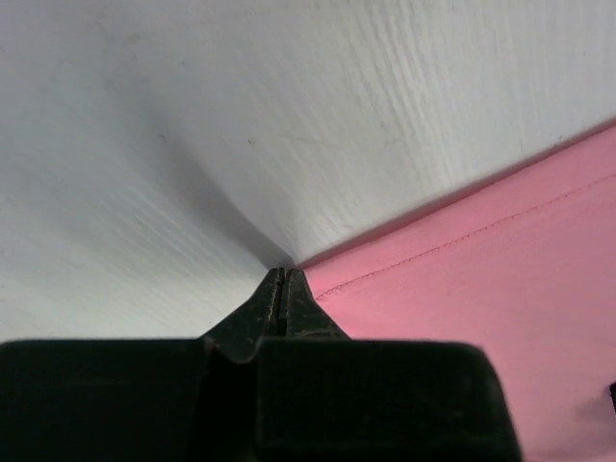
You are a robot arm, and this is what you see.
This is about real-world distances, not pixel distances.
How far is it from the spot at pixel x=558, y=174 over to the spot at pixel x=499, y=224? My estimate is 2.5 cm.
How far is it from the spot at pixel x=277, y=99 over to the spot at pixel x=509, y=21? My estimate is 6.2 cm.
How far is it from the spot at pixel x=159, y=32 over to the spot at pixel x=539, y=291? My estimate is 18.4 cm.
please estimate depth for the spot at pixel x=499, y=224 Maybe 14.0 cm.
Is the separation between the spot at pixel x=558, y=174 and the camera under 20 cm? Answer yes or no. Yes
